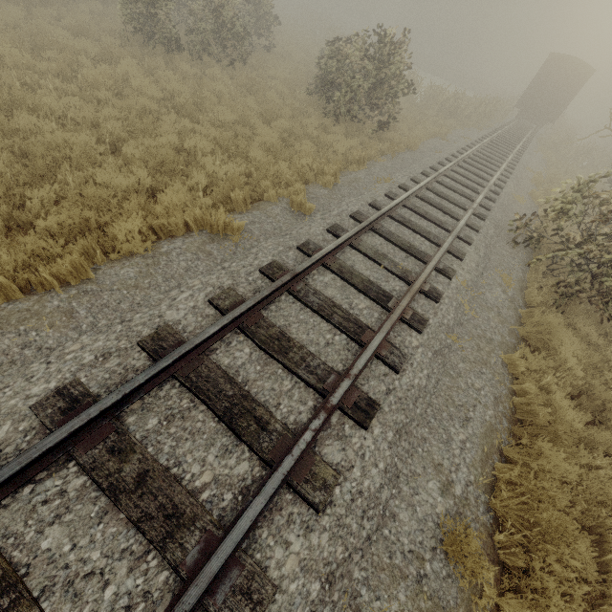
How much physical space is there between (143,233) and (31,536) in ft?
13.4

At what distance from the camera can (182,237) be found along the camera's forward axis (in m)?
5.04

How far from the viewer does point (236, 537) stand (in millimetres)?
2287

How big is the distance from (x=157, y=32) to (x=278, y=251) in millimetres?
12554

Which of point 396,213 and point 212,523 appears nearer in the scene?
point 212,523

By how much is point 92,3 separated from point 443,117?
1896 cm

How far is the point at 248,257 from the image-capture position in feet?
16.0

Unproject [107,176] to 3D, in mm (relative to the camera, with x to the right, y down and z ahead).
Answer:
(-3625, -2367, 5590)

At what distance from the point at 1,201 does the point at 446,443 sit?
7033 millimetres

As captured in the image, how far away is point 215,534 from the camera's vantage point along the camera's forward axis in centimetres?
241

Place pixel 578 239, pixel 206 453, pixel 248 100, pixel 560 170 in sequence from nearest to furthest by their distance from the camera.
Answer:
pixel 206 453 < pixel 578 239 < pixel 248 100 < pixel 560 170

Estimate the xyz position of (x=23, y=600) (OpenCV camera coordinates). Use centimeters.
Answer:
(-178, 185, 193)

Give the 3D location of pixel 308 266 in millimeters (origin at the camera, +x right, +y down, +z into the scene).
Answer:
(37, -614, 4738)

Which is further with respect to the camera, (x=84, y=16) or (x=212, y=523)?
(x=84, y=16)

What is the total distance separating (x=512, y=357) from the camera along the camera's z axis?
17.1ft

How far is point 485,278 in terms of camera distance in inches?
271

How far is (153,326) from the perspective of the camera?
354 centimetres

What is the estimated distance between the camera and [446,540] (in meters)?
2.97

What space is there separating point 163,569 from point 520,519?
3.58 meters

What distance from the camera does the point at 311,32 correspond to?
3200 cm

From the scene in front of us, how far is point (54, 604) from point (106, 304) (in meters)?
2.74

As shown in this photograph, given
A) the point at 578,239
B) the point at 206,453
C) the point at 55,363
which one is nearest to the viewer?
the point at 206,453

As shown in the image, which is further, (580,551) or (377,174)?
(377,174)
